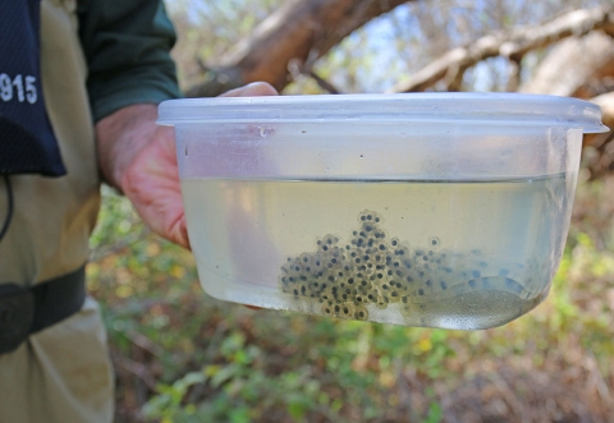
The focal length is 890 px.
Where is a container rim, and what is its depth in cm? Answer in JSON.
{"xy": [392, 107], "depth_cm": 39.0}
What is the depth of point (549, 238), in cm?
42.4
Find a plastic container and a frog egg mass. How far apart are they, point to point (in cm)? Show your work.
Plastic container: at (381, 201), depth ≈ 40.5 cm
Frog egg mass: at (392, 276), depth ≈ 41.6 cm
Gap across the image ≈ 3.5 cm
Depth gap = 41.6 - 40.5 = 1.1 cm
Distance = sqrt(gap across the image^2 + depth gap^2) = sqrt(3.5^2 + 1.1^2) = 3.7 cm
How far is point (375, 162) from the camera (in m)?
0.400
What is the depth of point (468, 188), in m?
0.399
